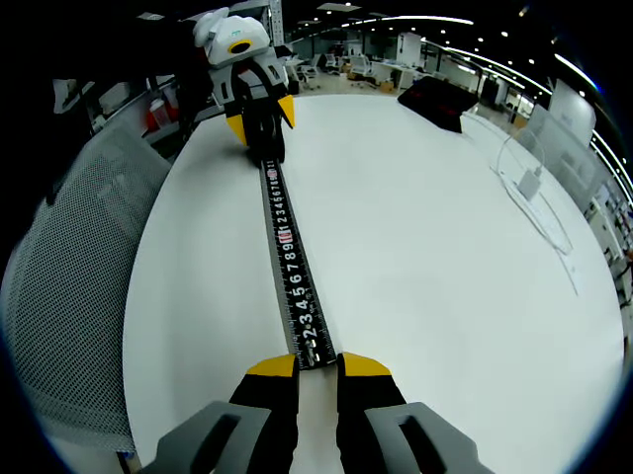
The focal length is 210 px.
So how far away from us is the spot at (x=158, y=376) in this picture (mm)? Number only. 109
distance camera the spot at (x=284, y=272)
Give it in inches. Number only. 6.0
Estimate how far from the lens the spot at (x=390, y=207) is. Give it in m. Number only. 0.202
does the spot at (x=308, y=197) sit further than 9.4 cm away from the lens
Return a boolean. true
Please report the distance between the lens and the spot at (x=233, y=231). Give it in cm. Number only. 18.8
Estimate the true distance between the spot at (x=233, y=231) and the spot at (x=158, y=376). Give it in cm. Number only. 15.2
